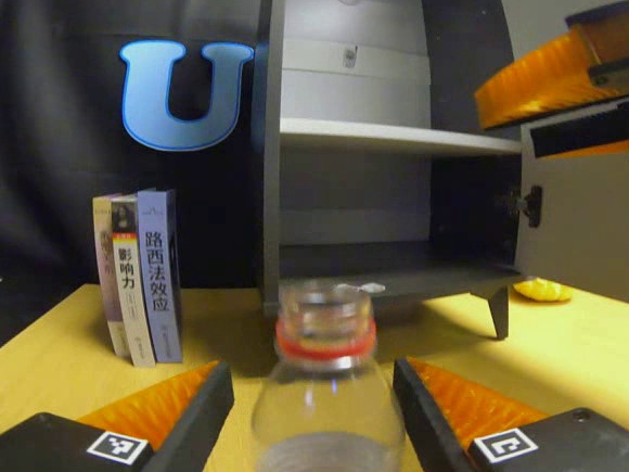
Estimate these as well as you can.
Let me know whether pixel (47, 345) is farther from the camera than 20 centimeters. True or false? True
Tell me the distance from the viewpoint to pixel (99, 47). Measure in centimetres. 57.1 centimeters
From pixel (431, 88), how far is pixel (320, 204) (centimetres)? 36.9 centimeters
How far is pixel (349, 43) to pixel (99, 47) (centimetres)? 57.4 centimeters
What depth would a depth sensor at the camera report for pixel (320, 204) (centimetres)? 61.6 centimeters
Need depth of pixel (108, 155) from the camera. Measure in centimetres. 64.2 centimeters
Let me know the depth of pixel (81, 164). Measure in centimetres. 62.5 centimeters
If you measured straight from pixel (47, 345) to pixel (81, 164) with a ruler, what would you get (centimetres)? 45.6 centimeters
